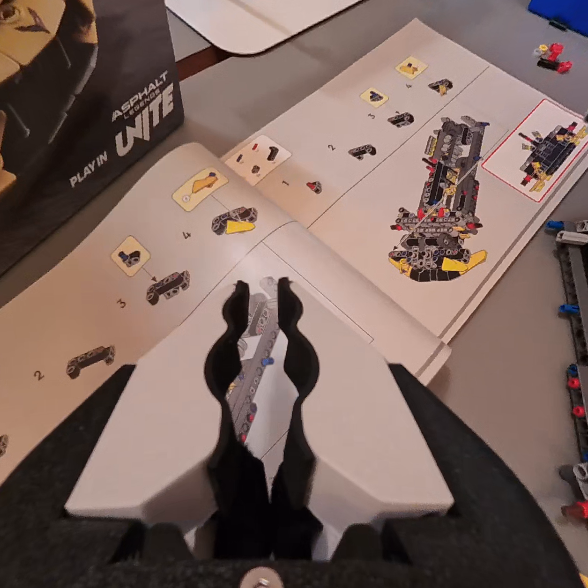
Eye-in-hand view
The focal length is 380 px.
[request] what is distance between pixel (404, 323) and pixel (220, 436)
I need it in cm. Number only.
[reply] 13.8
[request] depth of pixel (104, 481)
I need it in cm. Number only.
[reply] 6.2
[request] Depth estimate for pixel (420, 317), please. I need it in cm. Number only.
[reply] 23.0
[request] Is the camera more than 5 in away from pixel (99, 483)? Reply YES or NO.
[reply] NO
